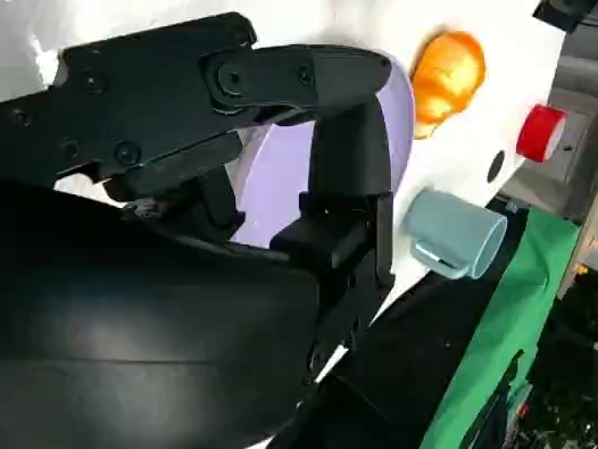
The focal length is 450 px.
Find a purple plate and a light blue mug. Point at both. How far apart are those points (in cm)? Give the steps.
Purple plate: pixel (271, 179), depth ≈ 30.7 cm
Light blue mug: pixel (457, 235), depth ≈ 48.2 cm
Offset in the image plane ≈ 19.0 cm
Depth offset = 48.2 − 30.7 = 17.5 cm
Total distance = √(offset in the image plane² + depth offset²) = √(19.0² + 17.5²) = 25.8 cm
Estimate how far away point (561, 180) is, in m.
1.960
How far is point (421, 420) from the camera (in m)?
0.836
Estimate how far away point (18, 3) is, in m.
0.165
